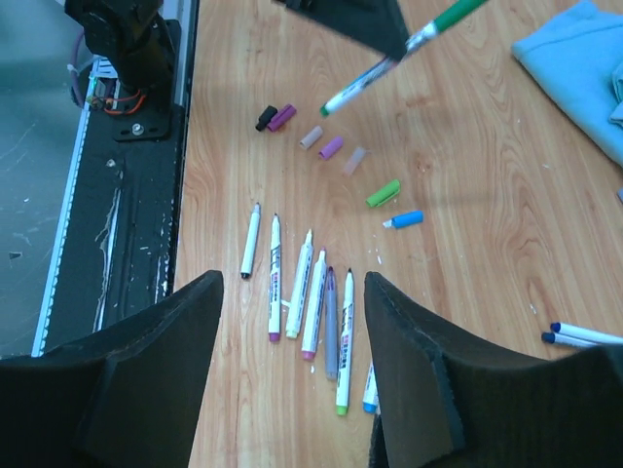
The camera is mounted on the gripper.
* **nearer the camera, the surface at 407,97 or the surface at 169,380:** the surface at 169,380
* **the surface at 555,264 range from camera:** 37.5 cm
* **lens-to-surface at 125,286 distance:** 39.0 cm
* **distance the surface at 407,97 to the surface at 34,307:** 47.7 cm
